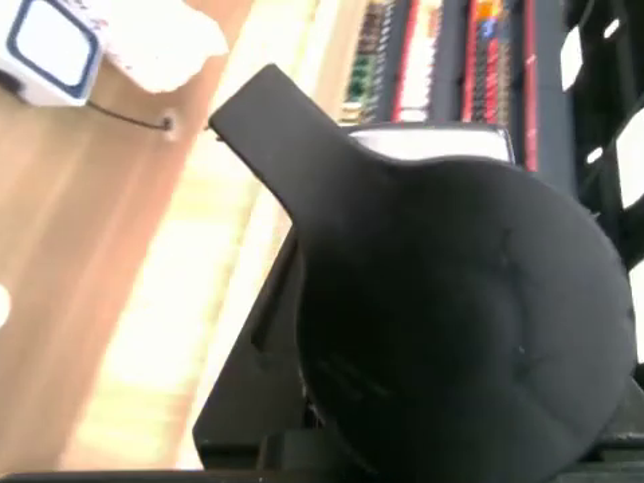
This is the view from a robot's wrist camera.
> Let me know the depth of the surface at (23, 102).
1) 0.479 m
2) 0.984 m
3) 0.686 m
1
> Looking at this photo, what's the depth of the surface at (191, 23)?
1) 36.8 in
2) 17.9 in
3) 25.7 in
3
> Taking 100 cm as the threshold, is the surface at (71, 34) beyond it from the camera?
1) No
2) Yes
1
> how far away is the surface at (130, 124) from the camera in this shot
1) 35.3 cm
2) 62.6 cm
2
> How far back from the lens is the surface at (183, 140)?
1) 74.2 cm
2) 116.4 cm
1
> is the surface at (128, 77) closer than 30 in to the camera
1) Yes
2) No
1
